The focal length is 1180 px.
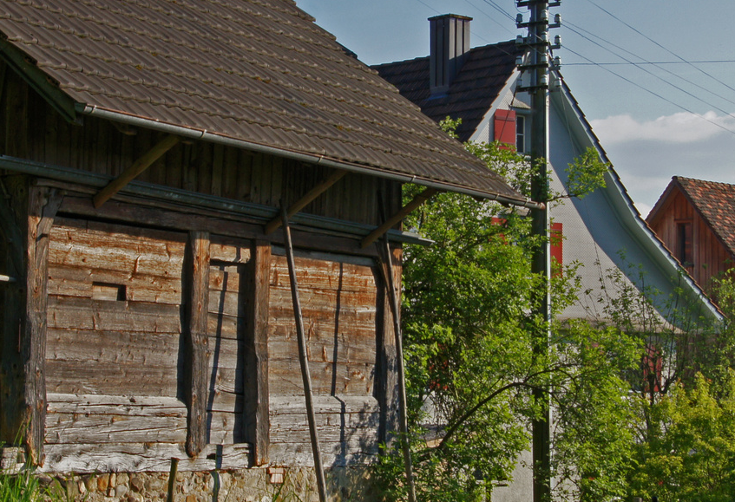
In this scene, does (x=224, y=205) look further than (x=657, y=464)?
No

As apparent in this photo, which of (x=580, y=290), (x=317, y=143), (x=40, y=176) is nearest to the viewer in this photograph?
(x=40, y=176)

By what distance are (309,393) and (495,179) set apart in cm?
350

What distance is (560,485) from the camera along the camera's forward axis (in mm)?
14322

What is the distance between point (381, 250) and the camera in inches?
476

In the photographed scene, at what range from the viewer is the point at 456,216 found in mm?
14116

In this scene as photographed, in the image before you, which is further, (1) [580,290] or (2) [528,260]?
(1) [580,290]

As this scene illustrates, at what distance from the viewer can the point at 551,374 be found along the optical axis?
43.8 feet

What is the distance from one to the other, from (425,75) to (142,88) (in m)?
15.8

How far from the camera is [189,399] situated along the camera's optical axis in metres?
9.68

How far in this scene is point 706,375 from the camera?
73.8ft

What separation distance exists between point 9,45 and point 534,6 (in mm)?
8952

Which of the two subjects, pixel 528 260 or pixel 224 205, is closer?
pixel 224 205

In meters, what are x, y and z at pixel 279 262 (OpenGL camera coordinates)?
(-0.80, -0.10, -10.79)

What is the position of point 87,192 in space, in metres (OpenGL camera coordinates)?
(-2.11, 0.44, -8.77)

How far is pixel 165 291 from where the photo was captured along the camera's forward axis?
9550 mm

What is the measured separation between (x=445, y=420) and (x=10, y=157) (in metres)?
7.12

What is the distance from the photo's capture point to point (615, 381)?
1326 cm

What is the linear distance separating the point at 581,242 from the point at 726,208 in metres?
10.1

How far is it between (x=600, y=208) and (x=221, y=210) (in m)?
16.0

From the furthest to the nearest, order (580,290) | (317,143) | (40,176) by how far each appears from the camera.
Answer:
1. (580,290)
2. (317,143)
3. (40,176)

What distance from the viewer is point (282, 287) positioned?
10.8 m

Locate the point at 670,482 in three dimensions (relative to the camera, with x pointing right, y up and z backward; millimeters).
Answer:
(4060, -3118, -16536)
